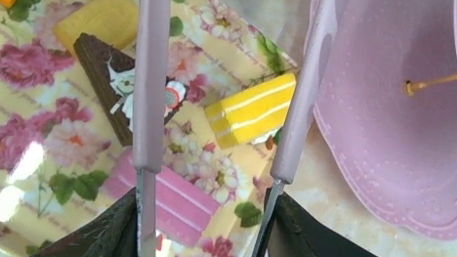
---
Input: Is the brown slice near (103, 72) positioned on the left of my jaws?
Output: yes
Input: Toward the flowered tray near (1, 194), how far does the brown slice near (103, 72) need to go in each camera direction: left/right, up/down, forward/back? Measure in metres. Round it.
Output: 0.06 left, then 0.07 down, then 0.01 forward
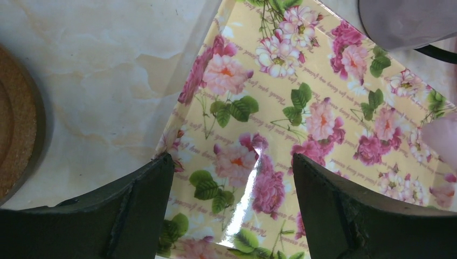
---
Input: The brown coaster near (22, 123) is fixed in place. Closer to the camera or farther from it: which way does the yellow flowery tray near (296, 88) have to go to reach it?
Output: closer
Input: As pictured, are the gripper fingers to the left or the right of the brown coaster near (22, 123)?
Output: right
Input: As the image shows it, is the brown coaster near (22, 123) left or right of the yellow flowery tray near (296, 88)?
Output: left
